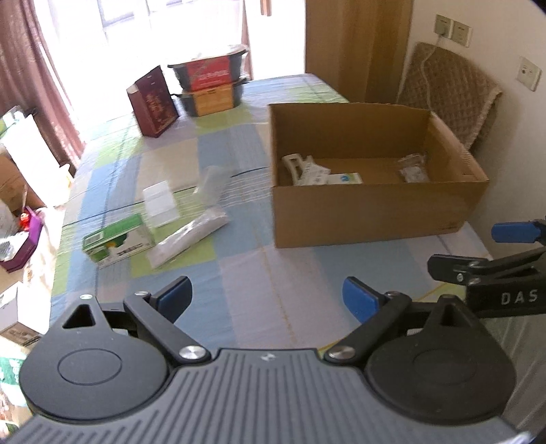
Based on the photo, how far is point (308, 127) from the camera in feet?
1.46

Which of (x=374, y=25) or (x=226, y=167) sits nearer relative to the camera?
(x=226, y=167)

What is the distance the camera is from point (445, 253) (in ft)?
1.15

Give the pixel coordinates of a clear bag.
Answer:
(211,180)

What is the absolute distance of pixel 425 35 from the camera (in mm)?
669

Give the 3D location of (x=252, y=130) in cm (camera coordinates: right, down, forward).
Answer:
(-3.6, -21.0, 58.5)

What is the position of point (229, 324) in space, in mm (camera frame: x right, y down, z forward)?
(-51, 138, 312)

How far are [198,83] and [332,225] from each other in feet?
1.57

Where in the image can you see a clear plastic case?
(160, 203)

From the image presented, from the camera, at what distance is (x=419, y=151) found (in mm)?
473

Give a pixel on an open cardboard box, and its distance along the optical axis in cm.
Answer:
(375, 211), 31.6 cm

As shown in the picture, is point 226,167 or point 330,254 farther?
point 226,167

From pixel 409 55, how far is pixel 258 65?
86.2 cm

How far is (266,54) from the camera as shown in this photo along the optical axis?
3.679 feet

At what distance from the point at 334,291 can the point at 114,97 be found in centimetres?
197.5

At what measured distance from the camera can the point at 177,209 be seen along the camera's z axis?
0.42 meters

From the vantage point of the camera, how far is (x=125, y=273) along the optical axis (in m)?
0.36

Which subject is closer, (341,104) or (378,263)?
(378,263)

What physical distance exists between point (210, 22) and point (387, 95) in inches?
48.44

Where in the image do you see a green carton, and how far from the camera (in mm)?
(117, 244), 355 mm

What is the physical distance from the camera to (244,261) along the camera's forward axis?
0.37m

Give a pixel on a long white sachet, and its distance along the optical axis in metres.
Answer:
[187, 239], 0.384 metres

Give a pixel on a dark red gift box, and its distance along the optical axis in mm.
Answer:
[151,102], 534 mm
